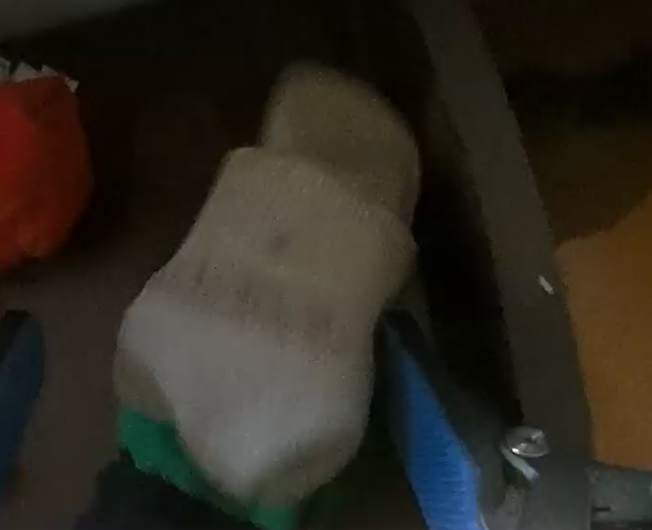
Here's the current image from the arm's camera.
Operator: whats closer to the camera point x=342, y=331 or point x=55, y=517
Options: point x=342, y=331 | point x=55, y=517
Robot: point x=342, y=331
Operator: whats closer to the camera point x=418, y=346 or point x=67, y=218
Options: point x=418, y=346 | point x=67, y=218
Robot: point x=418, y=346
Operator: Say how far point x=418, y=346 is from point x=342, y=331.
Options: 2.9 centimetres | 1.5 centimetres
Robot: 1.5 centimetres
